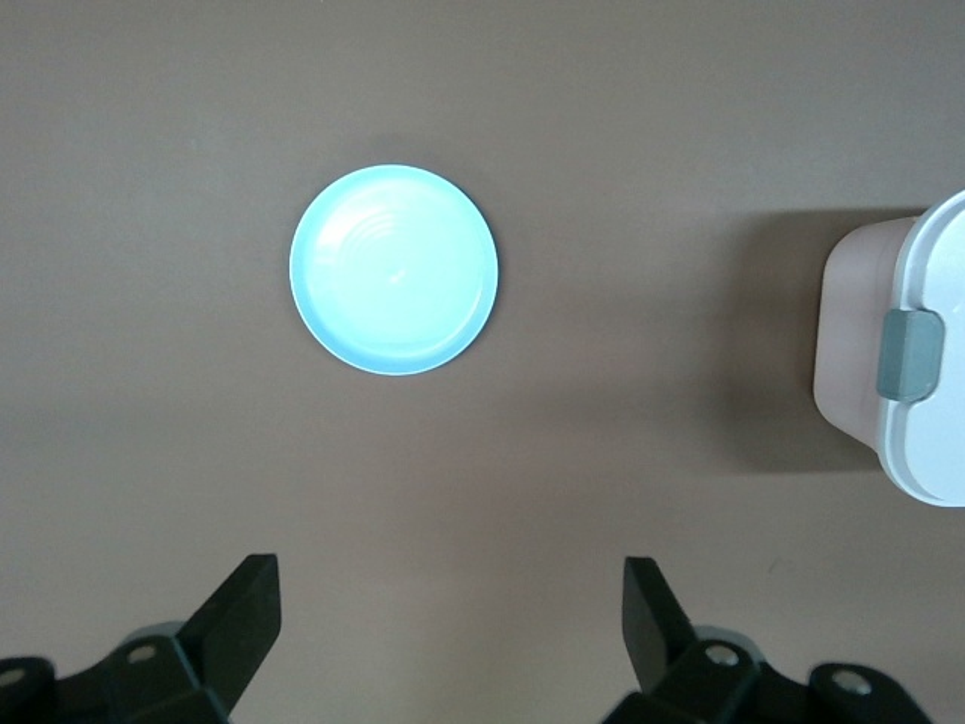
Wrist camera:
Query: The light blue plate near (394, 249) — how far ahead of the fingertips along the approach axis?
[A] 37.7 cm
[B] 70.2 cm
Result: [A] 37.7 cm
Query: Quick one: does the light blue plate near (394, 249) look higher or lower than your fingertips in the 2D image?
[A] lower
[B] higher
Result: [B] higher
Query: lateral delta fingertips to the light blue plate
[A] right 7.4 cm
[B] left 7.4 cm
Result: [B] left 7.4 cm
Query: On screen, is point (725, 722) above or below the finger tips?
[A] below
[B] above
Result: [A] below
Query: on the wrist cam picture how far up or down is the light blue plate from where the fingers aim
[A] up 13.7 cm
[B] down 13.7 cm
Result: [A] up 13.7 cm
